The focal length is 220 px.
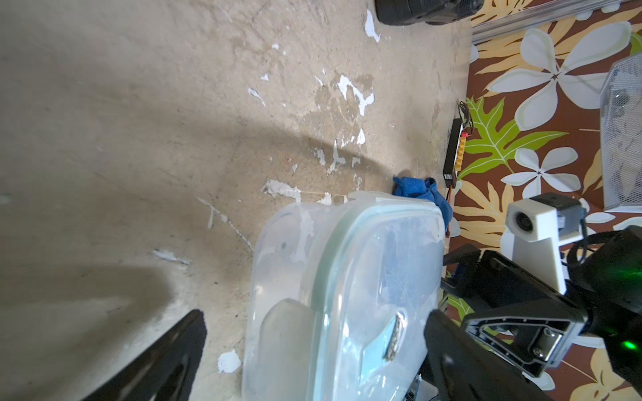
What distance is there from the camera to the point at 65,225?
0.251 ft

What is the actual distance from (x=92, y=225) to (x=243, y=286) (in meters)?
0.075

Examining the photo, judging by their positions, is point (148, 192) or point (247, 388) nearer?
point (148, 192)

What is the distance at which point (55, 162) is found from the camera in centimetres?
7.4

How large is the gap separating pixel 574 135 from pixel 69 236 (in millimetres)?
868

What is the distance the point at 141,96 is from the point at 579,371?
90.4 cm

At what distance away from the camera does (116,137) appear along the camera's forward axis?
85mm

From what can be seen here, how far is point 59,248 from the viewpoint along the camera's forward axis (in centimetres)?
7.6

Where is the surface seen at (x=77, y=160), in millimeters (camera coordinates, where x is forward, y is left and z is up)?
(77, 83, 12)

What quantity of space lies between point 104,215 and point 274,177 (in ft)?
0.265

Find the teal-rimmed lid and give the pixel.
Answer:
(382, 256)

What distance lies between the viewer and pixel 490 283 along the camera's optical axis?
0.899 ft

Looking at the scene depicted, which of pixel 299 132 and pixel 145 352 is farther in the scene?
pixel 299 132

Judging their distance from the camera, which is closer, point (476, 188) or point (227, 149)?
point (227, 149)

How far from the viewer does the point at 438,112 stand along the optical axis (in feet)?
1.393

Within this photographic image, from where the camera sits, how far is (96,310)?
0.277 feet

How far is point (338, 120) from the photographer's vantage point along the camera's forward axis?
189 mm

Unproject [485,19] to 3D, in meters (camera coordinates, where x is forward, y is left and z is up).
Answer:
(0.646, -0.480, 0.480)
